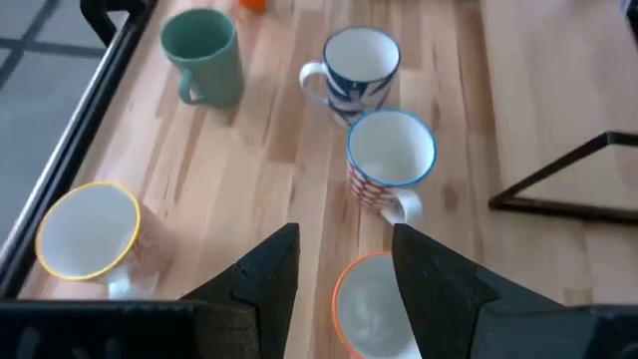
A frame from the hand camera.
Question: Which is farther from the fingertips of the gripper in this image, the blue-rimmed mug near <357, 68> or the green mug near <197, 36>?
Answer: the green mug

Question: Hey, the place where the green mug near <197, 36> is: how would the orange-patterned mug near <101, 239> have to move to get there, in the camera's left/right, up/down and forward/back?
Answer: 26 mm to the right; 239 mm up; 146 mm forward

